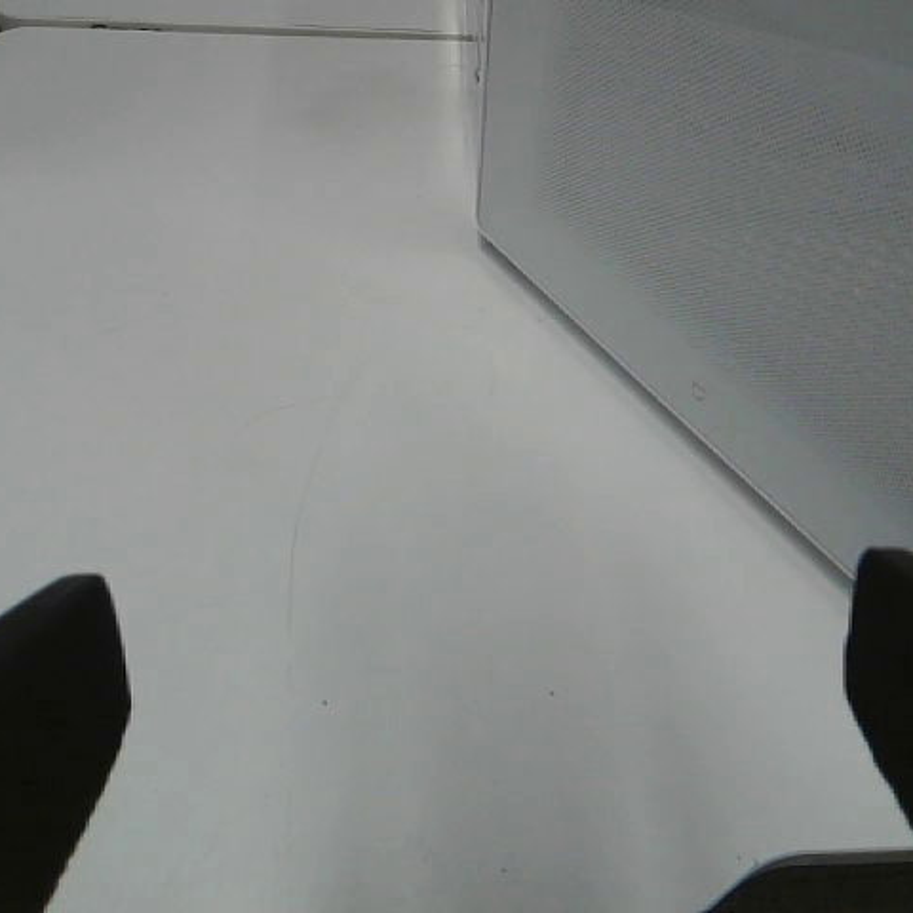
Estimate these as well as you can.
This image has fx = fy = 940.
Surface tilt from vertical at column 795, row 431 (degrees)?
2

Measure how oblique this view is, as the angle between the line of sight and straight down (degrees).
38

